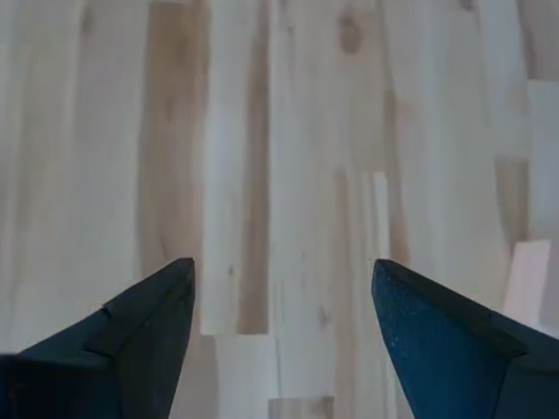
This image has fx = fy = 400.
1. Quick check: how far is the surface at (132, 96) from the surface at (204, 293)?
[A] 14 cm
[B] 8 cm
A
2. Compute the depth of the surface at (204, 293) in camera coordinates.
[A] 25 cm
[B] 8 cm
[C] 43 cm
[D] 14 cm
A
3. How far off is the surface at (53, 289) from whoever took this picture?
[A] 12 cm
[B] 23 cm
B
4. Is the camera closer to the surface at (301, 81) than to the surface at (175, 284)?
[A] Yes
[B] No
B
5. How far do you reckon the surface at (429, 63) is from the surface at (446, 266)?
[A] 16 cm
[B] 41 cm
[C] 25 cm
A
6. distance camera the surface at (429, 63)
[A] 107 cm
[B] 58 cm
[C] 32 cm
[D] 17 cm
C
7. What's the depth of the surface at (132, 96) in this frame?
[A] 102 cm
[B] 13 cm
[C] 51 cm
[D] 26 cm
D
